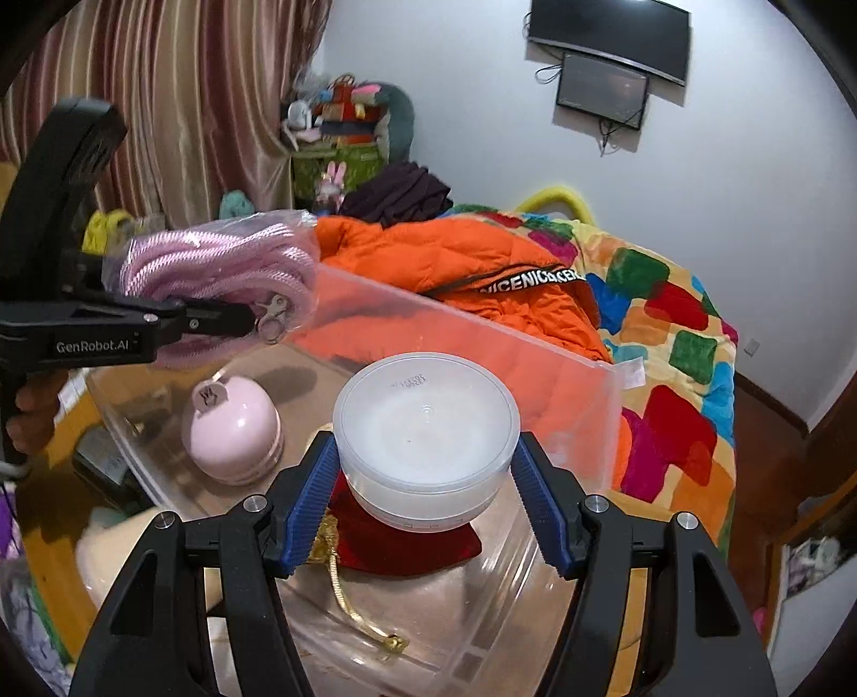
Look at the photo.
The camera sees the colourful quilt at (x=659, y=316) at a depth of 21.8 inches.
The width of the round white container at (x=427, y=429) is 2.3 inches.
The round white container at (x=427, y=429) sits 4.2 inches from the camera.
